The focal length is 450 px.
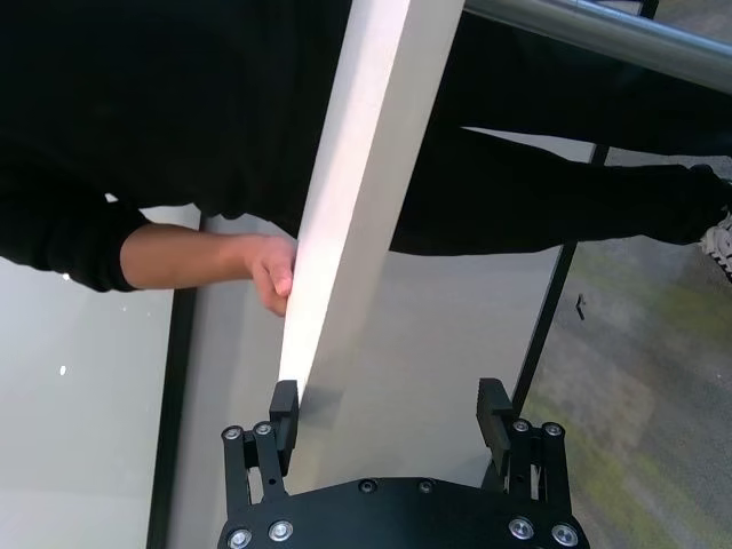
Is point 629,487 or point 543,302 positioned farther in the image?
point 543,302

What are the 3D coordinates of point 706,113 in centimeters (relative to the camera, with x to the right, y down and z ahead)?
(46.3, -22.2, 59.6)

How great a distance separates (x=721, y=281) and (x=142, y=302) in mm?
1248

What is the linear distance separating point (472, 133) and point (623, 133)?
0.687ft

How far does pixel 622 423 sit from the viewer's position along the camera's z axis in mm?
1012

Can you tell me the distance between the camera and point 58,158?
45.0 centimetres

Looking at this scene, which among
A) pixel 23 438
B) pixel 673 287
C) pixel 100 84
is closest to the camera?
pixel 100 84

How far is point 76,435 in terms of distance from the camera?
45.77 inches

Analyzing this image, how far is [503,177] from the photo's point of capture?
613 millimetres

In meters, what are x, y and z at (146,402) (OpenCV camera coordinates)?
(-0.564, 0.324, 1.177)

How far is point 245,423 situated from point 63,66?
1.051m

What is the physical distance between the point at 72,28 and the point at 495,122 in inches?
18.87

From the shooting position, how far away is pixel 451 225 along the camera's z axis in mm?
621

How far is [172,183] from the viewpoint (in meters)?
0.498

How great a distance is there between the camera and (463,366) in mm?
1338

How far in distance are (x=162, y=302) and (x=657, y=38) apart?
108.9 cm

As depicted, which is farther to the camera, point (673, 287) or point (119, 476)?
point (119, 476)

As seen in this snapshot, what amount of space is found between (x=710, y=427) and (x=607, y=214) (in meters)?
0.474

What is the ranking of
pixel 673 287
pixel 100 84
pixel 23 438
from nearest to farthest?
pixel 100 84
pixel 673 287
pixel 23 438

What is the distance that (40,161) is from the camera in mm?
464

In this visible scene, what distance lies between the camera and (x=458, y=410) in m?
1.382

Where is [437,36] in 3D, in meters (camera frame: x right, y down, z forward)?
(0.027, -0.084, 0.154)

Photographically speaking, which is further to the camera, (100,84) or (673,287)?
(673,287)
